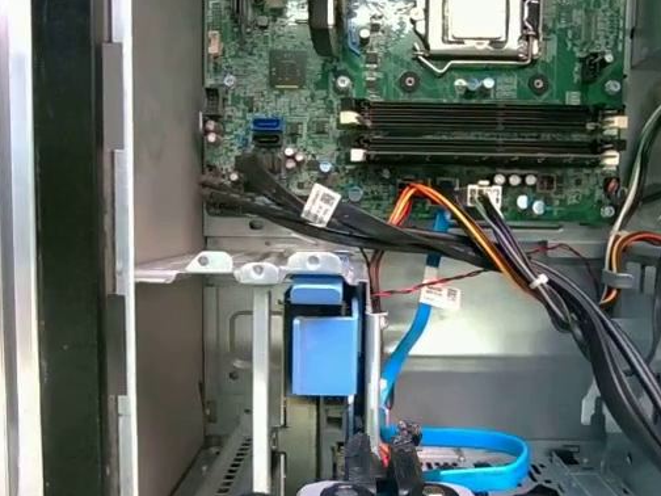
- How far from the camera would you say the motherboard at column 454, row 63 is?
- Around 0.298 meters.
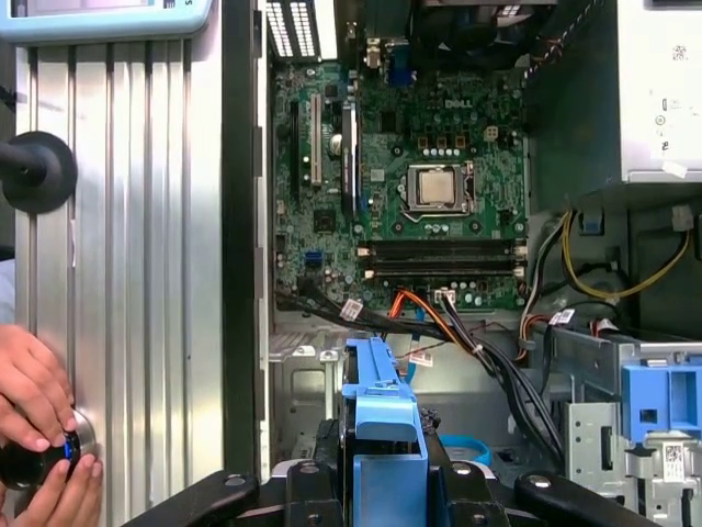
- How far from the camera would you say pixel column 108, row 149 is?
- Around 0.444 meters.
